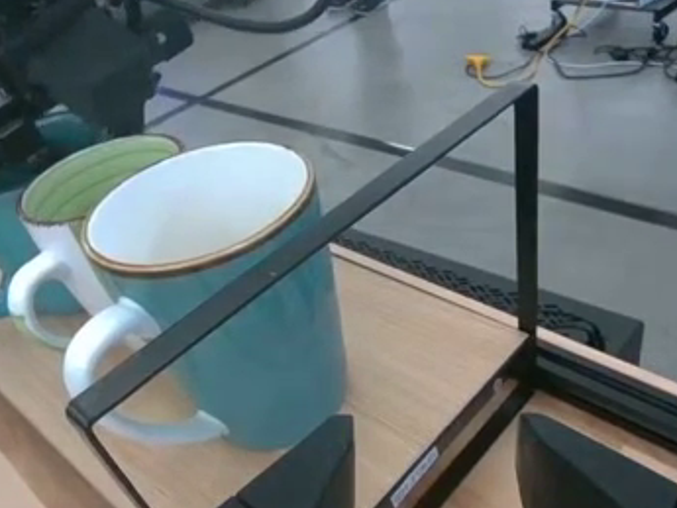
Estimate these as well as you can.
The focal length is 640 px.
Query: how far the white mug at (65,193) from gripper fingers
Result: 11.6 inches
